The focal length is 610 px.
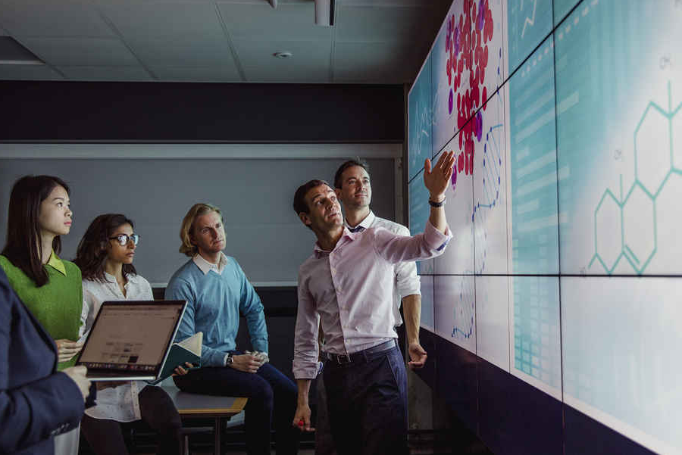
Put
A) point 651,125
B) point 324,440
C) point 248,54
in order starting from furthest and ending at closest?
1. point 248,54
2. point 324,440
3. point 651,125

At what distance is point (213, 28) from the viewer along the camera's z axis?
156 inches

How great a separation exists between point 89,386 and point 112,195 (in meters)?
4.10

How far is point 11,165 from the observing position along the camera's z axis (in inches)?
198

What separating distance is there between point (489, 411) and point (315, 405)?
2581 mm

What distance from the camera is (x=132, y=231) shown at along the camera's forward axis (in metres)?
3.30

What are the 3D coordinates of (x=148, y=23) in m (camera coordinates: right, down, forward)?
(-1.21, -1.28, 3.88)

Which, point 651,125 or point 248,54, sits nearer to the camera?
point 651,125

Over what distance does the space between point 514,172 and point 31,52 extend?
384 centimetres

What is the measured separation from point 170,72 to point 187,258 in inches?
58.4

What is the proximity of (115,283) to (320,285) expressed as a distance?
1.45 meters

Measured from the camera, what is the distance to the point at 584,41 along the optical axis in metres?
1.48

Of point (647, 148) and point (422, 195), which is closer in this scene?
point (647, 148)

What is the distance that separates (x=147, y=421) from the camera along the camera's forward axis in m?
2.82

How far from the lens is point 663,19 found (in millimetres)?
1149

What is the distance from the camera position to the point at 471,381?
2.56 m

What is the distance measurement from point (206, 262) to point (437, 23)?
2106 millimetres

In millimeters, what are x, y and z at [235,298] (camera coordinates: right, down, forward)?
(-576, 388, 3361)

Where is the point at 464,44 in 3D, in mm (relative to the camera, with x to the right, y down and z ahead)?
(543, -803, 2681)

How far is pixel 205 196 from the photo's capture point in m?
5.11

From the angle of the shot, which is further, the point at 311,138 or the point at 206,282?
the point at 311,138

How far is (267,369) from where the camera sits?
10.8 feet

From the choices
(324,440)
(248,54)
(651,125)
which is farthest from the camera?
(248,54)
